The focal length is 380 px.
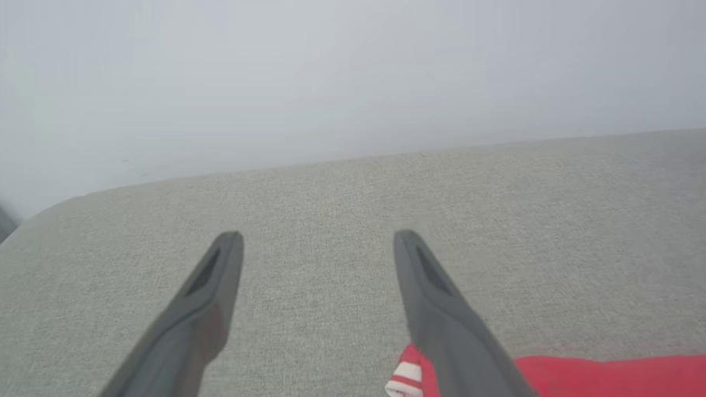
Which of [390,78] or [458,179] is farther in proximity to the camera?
[390,78]

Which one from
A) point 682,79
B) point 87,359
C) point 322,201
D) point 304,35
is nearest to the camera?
point 87,359

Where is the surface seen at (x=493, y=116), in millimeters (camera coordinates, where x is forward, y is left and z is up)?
(639, -228, 134)

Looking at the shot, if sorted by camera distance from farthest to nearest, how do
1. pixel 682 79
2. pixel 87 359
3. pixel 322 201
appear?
pixel 682 79 → pixel 322 201 → pixel 87 359

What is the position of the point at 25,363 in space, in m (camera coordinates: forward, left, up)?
(0.249, 0.231, -0.116)

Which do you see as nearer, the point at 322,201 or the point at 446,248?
the point at 446,248

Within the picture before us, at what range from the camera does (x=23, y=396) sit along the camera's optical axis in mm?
228

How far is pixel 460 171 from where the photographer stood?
0.419m

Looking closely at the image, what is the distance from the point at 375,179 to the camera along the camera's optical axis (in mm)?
417

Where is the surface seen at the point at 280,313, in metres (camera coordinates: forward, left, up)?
(0.267, 0.051, -0.082)

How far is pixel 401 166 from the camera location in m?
0.442

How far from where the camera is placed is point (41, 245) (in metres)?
0.369

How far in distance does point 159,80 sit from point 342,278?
0.463 meters

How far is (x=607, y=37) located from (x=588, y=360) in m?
0.540

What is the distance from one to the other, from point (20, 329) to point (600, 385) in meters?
0.399

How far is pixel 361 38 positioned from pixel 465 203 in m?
0.317

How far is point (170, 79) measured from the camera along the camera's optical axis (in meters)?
0.569

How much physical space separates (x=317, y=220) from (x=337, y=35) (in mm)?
318

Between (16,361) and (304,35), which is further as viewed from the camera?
(304,35)

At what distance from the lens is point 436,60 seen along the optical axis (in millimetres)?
580

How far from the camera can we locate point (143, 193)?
0.437 m

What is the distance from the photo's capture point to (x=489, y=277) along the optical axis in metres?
0.284

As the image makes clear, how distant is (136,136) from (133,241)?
341 millimetres
